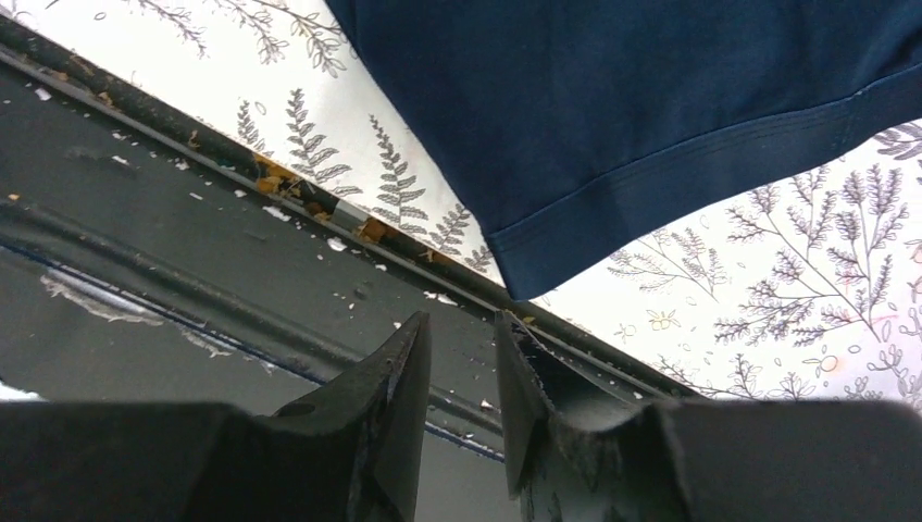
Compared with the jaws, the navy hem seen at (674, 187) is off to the right.
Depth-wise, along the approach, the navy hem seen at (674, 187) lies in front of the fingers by 0.068 meters.
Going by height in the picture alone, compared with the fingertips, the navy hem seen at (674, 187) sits higher.
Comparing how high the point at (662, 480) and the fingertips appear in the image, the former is lower.
